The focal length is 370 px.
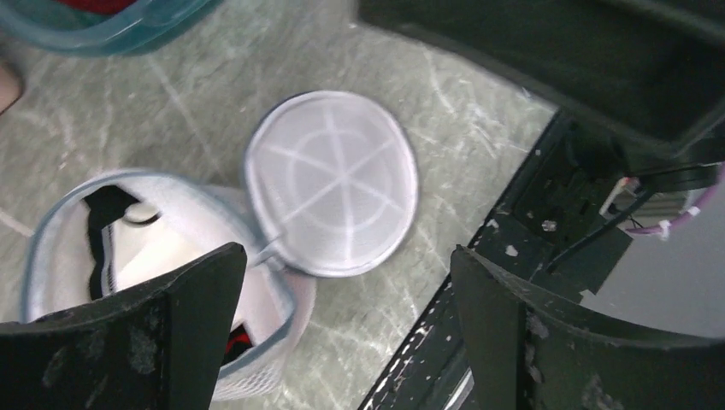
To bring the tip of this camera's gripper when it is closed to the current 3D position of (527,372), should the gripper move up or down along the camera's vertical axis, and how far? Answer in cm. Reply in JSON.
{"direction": "down", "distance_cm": 1.9}

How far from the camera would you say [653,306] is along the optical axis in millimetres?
350

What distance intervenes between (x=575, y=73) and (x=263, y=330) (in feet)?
0.77

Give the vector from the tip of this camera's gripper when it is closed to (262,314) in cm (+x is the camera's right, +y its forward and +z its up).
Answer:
(-6.2, 10.6, -5.7)

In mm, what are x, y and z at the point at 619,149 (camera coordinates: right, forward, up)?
(194, 275, 44)

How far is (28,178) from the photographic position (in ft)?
1.13

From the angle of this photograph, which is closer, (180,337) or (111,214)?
(180,337)

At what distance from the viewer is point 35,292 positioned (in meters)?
0.23

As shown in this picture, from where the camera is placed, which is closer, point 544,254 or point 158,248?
point 158,248

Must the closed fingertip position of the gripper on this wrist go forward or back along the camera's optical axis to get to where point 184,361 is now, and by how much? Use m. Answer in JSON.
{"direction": "back", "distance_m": 0.051}

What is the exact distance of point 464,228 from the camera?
351 mm

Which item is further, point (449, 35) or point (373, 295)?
point (373, 295)

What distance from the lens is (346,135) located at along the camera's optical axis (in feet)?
1.11

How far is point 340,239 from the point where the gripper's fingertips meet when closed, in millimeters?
166

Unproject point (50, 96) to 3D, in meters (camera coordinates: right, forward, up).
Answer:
(-0.299, 0.350, 0.107)

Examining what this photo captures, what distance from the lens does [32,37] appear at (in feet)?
0.89

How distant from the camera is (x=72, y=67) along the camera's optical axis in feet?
1.16

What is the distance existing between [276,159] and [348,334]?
0.570ft

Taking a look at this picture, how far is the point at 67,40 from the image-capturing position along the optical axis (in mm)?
270

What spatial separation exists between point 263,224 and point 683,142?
246mm

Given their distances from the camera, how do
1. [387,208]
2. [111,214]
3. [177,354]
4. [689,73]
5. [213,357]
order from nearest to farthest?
[689,73]
[177,354]
[213,357]
[111,214]
[387,208]

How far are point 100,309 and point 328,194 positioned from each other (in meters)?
0.24

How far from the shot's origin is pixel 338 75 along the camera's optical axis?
0.36m

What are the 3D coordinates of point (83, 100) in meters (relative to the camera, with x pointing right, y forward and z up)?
(-0.267, 0.350, 0.103)

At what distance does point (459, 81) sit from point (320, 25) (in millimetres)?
147

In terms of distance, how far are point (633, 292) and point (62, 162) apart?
0.56 m

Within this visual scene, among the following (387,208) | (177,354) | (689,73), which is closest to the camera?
(689,73)
